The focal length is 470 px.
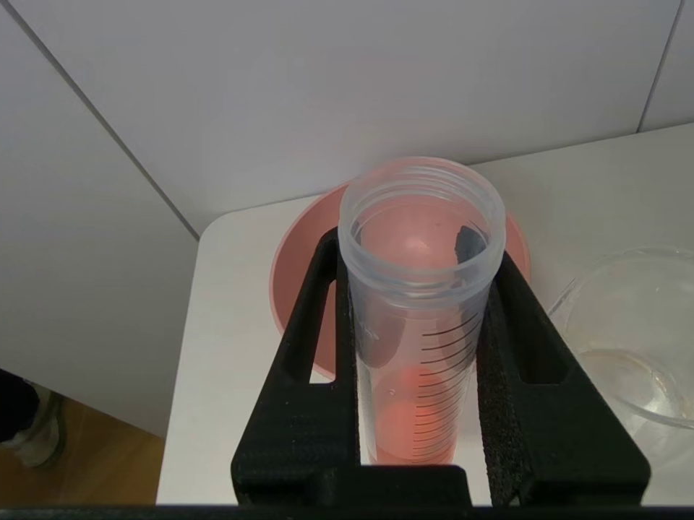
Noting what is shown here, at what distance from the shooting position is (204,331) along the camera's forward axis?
14.51 inches

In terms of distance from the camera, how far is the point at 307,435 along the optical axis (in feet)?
0.228

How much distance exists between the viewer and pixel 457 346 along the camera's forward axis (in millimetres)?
105

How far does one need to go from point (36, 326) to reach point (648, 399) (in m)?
0.637

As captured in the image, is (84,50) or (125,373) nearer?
(84,50)

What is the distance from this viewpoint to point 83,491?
1.126 m

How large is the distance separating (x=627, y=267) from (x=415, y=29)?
0.635ft

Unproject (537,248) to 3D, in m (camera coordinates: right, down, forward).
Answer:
(0.141, -0.008, 0.338)

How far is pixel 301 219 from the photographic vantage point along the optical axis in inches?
11.99

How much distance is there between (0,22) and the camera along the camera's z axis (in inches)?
10.78

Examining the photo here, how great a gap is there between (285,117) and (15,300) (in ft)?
1.292

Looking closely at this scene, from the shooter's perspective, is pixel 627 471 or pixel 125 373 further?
pixel 125 373

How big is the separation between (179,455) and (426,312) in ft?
0.933

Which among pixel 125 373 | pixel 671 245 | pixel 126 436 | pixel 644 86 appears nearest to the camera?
pixel 671 245

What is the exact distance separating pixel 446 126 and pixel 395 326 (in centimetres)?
29.5

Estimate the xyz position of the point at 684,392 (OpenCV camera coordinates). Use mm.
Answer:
(197, 78, 262)

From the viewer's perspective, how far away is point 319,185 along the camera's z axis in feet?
1.339

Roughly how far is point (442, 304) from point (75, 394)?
0.858 m

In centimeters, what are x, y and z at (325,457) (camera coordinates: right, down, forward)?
(-0.3, 2.8, 6.6)

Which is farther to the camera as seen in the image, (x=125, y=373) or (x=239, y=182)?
(x=125, y=373)

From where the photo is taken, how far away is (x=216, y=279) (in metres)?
0.394

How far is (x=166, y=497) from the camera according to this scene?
1.008 feet

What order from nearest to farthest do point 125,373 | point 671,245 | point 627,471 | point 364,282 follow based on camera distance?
point 627,471, point 364,282, point 671,245, point 125,373
